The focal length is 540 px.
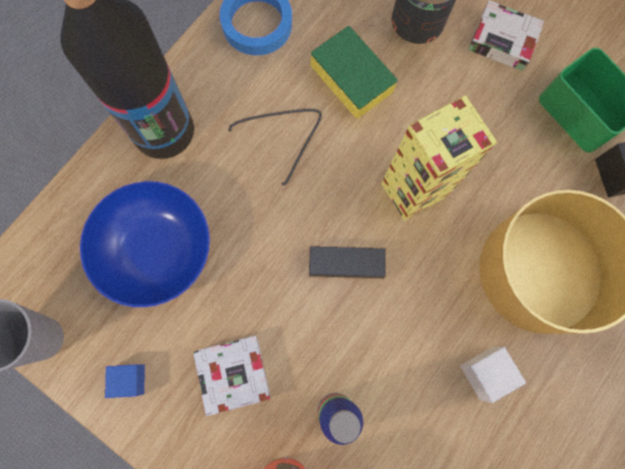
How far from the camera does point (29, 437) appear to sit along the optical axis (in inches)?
50.32

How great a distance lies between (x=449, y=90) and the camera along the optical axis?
78.8cm

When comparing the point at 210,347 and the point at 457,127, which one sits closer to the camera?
the point at 457,127

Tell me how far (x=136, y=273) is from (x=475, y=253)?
0.454m

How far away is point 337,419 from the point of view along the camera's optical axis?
545 millimetres

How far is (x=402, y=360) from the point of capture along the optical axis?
0.703 metres

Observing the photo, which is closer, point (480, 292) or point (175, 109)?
point (175, 109)

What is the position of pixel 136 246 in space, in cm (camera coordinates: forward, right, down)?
(72.4, -23.5, 1.7)

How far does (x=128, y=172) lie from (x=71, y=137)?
810 millimetres

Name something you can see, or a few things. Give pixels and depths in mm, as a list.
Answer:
- bin [597,92]: 781 mm
- bowl [145,243]: 725 mm
- box [231,375]: 666 mm
- bottle [127,71]: 535 mm

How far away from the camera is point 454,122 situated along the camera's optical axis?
1.850ft

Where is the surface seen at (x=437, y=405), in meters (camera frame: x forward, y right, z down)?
(0.692, 0.158, 0.217)

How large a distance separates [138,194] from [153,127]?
0.101 m

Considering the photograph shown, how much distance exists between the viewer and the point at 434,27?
0.760 metres

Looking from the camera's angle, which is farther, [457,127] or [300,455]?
[300,455]

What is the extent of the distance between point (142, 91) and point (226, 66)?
0.236 meters

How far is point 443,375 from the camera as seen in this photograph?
700mm

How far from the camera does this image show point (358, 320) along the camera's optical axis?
0.713m
